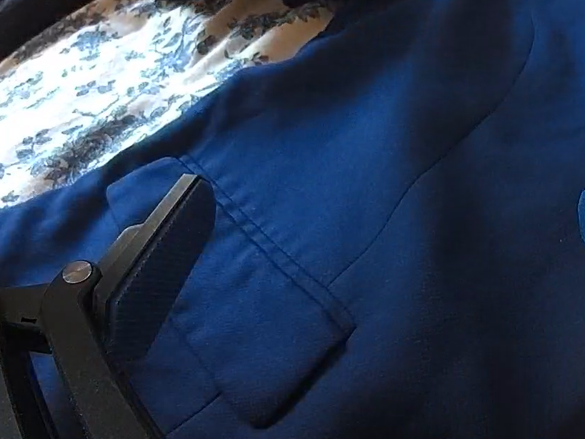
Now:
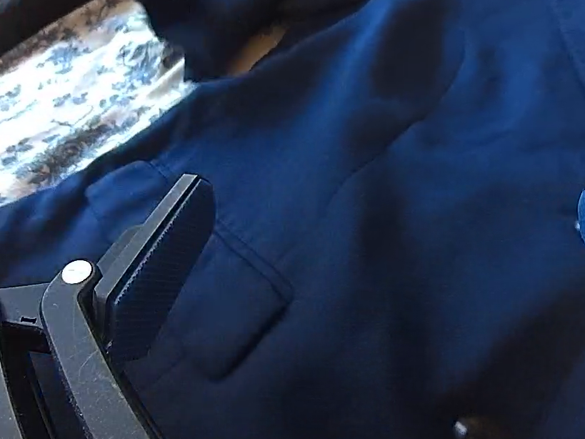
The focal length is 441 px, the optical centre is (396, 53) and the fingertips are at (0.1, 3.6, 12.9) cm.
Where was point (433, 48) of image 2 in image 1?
[500, 32]
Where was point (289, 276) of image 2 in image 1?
[347, 300]
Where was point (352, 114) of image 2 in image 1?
[416, 104]
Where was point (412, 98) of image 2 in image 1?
[482, 86]
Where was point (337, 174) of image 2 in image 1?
[402, 174]
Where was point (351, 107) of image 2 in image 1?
[413, 96]
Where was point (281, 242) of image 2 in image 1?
[336, 257]
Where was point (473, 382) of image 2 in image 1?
[560, 421]
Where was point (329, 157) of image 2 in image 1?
[392, 154]
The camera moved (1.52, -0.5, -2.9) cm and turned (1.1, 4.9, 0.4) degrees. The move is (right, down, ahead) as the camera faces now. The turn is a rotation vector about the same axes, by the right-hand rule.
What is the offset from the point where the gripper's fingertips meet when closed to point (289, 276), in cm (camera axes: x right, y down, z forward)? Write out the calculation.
Match in image 1: (347, 300)
Lens distortion: noticeable, but triangulation still works here
Corrected for the turn = (347, 300) rotated by (-1.1, -4.9, -0.4) degrees = (309, 315)
Parallax in y = 315 − 276 = 39 px
Pixels from centre = 315 − 53 = 262 px
Depth = (focal length × move down − pixels from centre × move ahead) ÷ parallax = (441 × (-0.5) − 262 × (-2.9)) ÷ 39 = (-220.5 − (-759.8)) ÷ 39 = 539.3 ÷ 39 = 13.8 cm
Right of the camera ≈ -3.8 cm
Down from the camera ≈ 7.9 cm
Offset = (right, down, depth) − fingertips = (-3.8, 7.9, 13.8) − (0.1, 3.6, 12.9) = (-3.9, 4.3, 0.9) cm
Between the fingers? no
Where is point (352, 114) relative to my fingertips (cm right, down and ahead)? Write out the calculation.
Match in image 1: (416, 104)
Lens distortion: small
Corrected for the turn = (416, 104) rotated by (-1.1, -4.9, -0.4) degrees = (379, 113)
Parallax in x = 379 − 352 = 27 px
Pixels from centre = 379 − 396 = -17 px
Depth = (focal length × move right − pixels from centre × move ahead) ÷ parallax = (441 × 1.52 − (-17) × (-2.9)) ÷ 27 = (670.32 − 49.3) ÷ 27 = 621.02 ÷ 27 = 23.0 cm
Right of the camera = (x − centre x) × depth ÷ focal length = (352 − 396) × 23.0 ÷ 441 = -2.3 cm
Down from the camera = (y − centre y) × depth ÷ focal length = (114 − 53) × 23.0 ÷ 441 = 3.2 cm
Offset = (right, down, depth) − fingertips = (-2.3, 3.2, 23.0) − (0.1, 3.6, 12.9) = (-2.4, -0.4, 10.1) cm
Between the fingers? no
